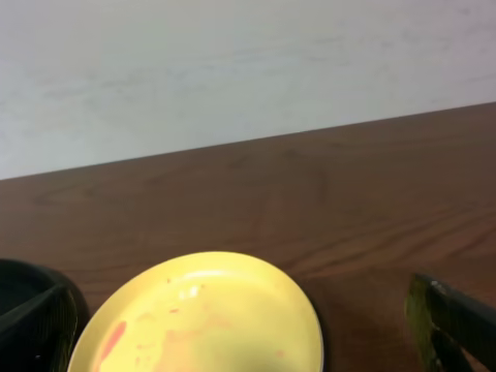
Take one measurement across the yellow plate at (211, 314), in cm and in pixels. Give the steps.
True span ≈ 18.7 cm
Opposite edges: (96, 312), (314, 312)
Span in pixels = 314 − 96 = 218 px
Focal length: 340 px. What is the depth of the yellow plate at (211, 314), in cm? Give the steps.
Depth = focal length × true span ÷ span in pixels = 340 × 18.7 ÷ 218 = 29.2 cm
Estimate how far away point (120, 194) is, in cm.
53.8
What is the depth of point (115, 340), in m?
0.286
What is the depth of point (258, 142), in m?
0.635
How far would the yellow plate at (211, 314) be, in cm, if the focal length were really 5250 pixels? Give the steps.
Depth = focal length × true span ÷ span in pixels = 5250 × 18.7 ÷ 218 = 450.3 cm
